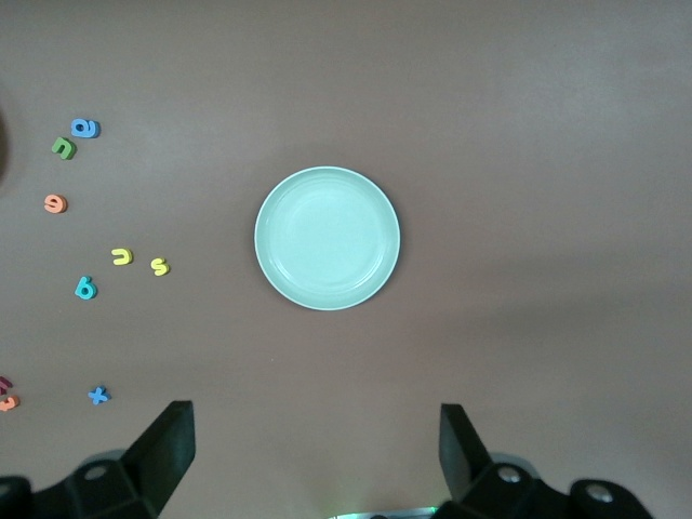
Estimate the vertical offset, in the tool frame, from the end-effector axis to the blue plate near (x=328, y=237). 4.3 centimetres up
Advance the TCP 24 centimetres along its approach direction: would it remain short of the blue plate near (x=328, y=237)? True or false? True
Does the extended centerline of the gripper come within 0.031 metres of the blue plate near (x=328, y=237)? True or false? False
